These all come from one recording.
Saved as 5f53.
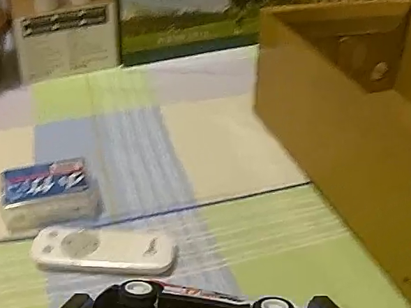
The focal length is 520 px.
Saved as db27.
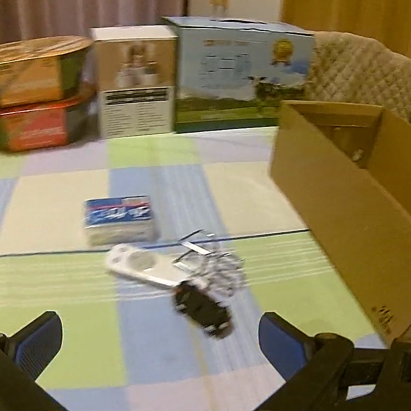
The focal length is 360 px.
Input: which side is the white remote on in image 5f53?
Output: Left
